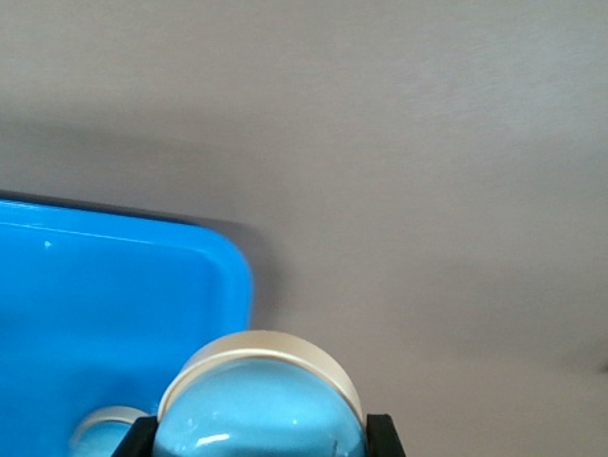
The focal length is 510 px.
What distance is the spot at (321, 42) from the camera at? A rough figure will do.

Roughly 29 cm

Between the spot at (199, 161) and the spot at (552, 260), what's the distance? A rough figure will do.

Roughly 23 cm

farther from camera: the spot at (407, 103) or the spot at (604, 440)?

The spot at (604, 440)

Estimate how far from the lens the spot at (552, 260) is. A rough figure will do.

Roughly 33 cm

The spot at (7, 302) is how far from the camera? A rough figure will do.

Roughly 32 cm

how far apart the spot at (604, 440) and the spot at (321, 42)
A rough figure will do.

Roughly 34 cm

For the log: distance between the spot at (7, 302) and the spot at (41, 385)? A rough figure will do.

Roughly 6 cm

